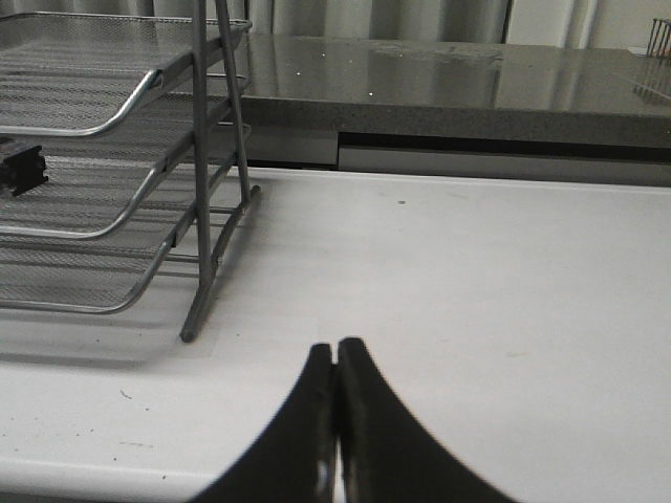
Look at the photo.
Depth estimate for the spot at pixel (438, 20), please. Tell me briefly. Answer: About 1143 mm from the camera.
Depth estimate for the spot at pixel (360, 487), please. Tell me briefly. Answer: About 62 mm from the camera.
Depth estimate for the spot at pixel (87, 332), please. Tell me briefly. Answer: About 394 mm from the camera.
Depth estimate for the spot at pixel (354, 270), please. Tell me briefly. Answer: About 482 mm from the camera.
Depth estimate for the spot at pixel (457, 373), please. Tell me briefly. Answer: About 368 mm from the camera.
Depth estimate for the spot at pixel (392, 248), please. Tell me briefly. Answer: About 522 mm from the camera.
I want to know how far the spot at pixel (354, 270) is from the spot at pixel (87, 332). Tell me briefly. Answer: Somewhere around 228 mm.
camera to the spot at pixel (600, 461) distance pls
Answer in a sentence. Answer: Its depth is about 307 mm.
